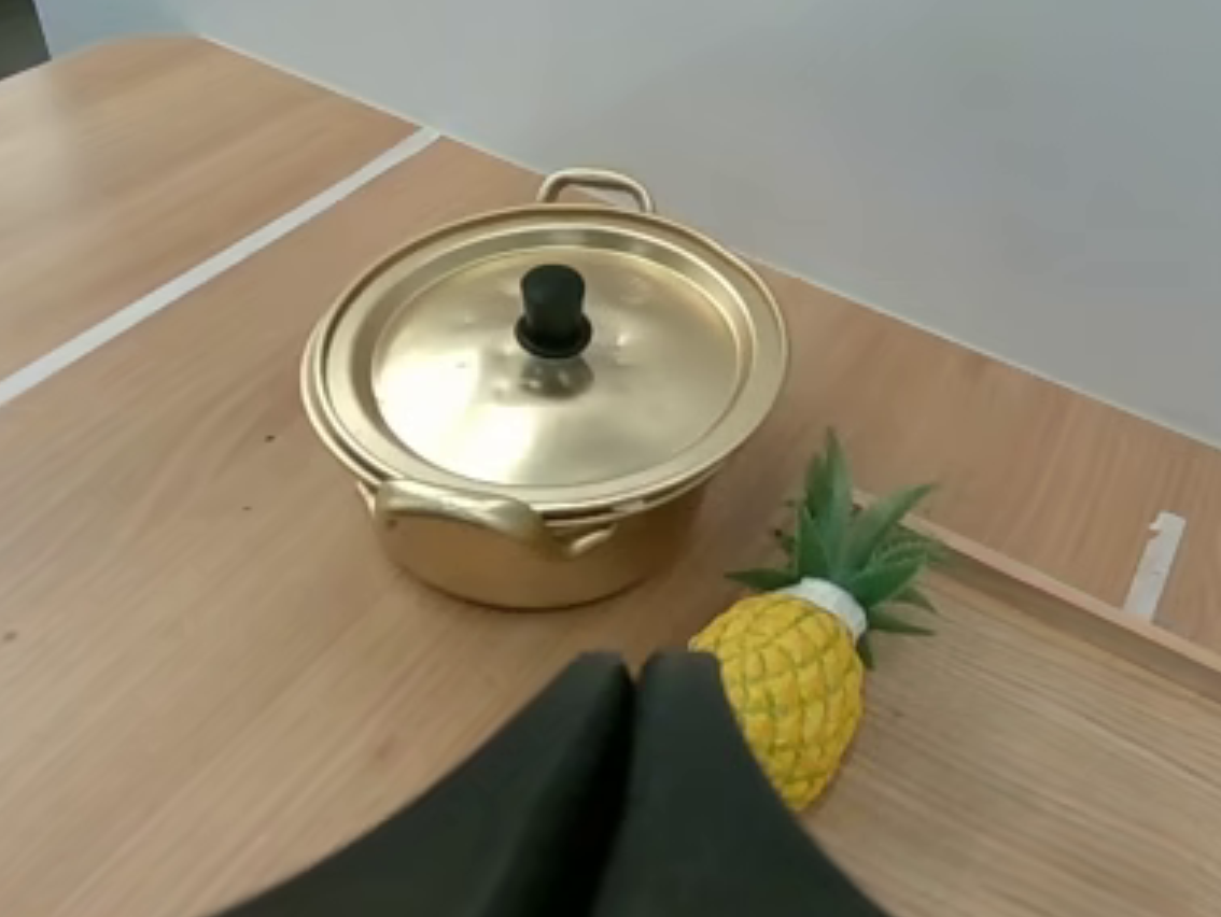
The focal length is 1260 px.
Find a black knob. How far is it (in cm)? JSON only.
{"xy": [557, 330], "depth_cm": 45.1}
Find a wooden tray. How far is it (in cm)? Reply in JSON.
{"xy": [1180, 854], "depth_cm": 41.0}
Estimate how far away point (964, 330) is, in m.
0.624
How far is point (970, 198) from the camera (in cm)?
58.0
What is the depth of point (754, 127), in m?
0.615
